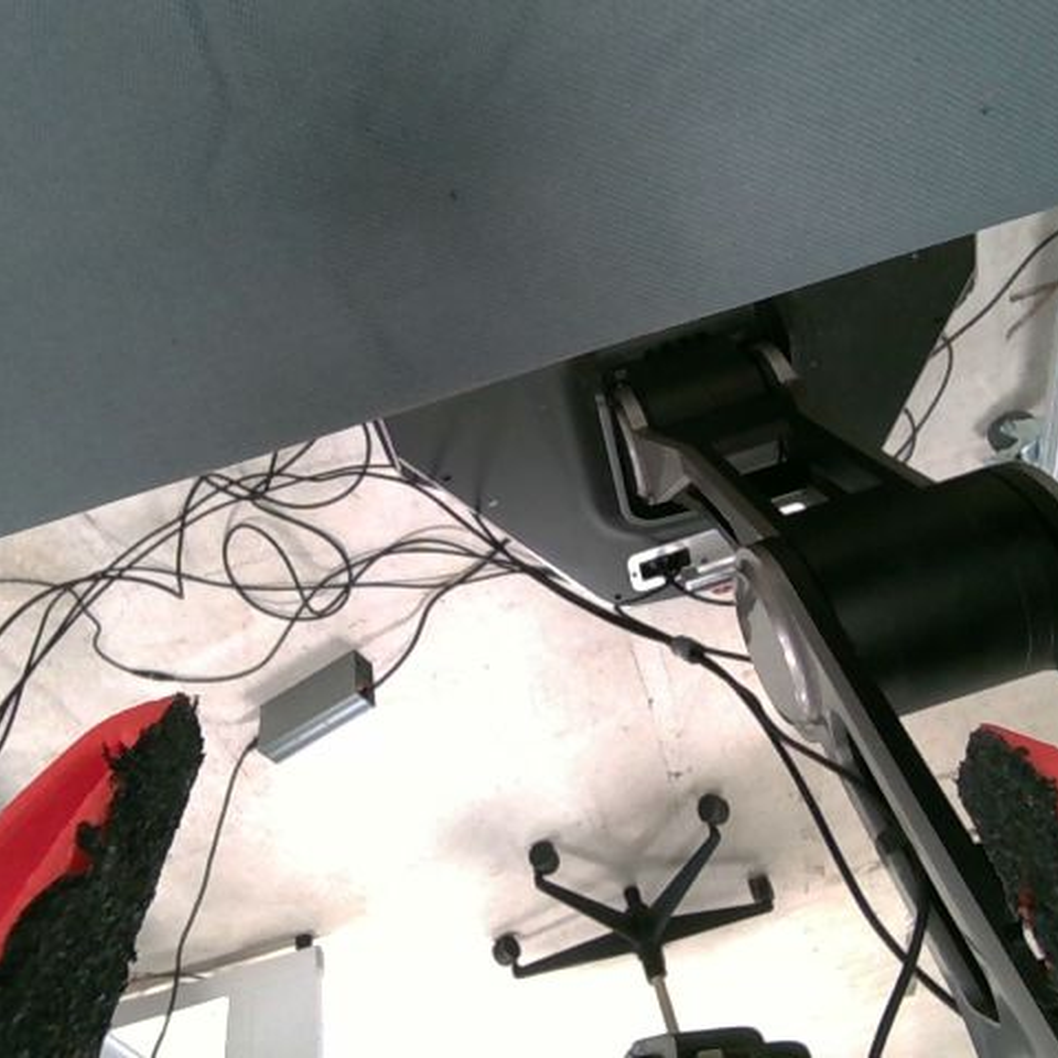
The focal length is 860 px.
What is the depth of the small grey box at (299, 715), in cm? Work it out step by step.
Real size ≈ 23.0 cm
Endpoints: (258, 740), (372, 673)
Size in the image = √((372 − 258)² + (740 − 673)²) = 132 px
Distance = focal length × real size ÷ size in the image = 860 × 23.0 ÷ 132 = 149.8 cm
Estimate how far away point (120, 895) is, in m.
0.077
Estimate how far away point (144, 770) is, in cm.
8.2
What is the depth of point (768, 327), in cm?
85.5
